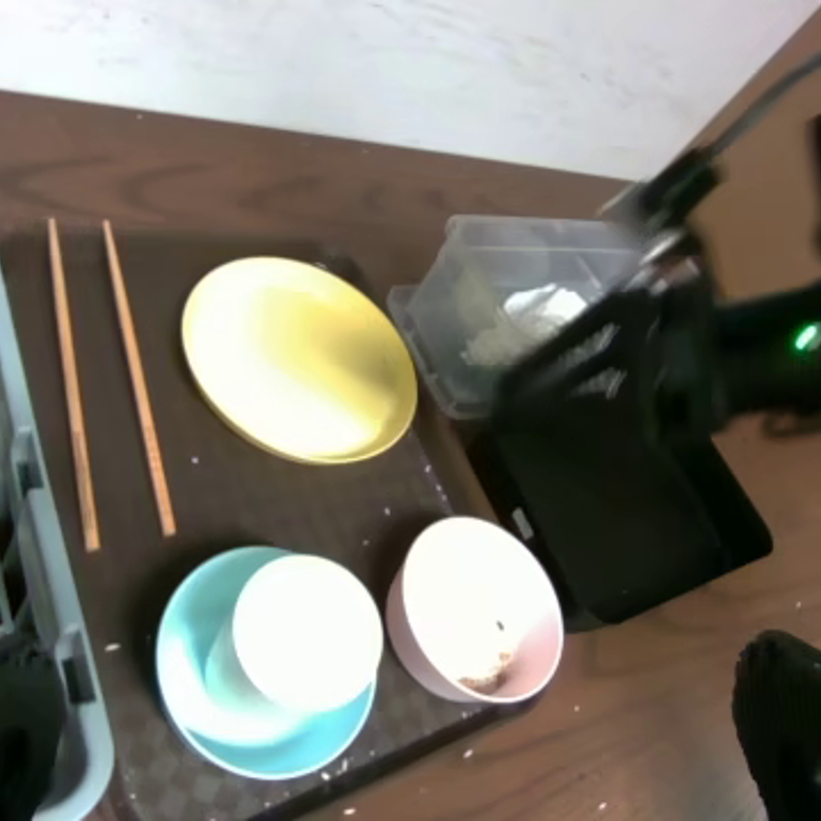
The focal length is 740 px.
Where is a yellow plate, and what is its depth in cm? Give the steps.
Position in the image: (299, 361)
Opposite edges: (209, 273), (383, 447)
Size in the image = √((383 − 209)² + (447 − 273)²) = 246 px
Real size ≈ 18.1 cm
Distance from the camera = focal length × real size / size in the image = 740 × 18.1 / 246 = 54.4 cm
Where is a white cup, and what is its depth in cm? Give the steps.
Position in the image: (295, 657)
Opposite edges: (236, 607), (360, 692)
Size in the image = √((360 − 236)² + (692 − 607)²) = 150 px
Real size ≈ 7.1 cm
Distance from the camera = focal length × real size / size in the image = 740 × 7.1 / 150 = 35.0 cm
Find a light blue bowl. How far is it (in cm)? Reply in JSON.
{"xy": [279, 756], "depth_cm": 38.2}
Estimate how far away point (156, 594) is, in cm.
41.5
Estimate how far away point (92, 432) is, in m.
0.45
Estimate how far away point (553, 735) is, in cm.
49.2
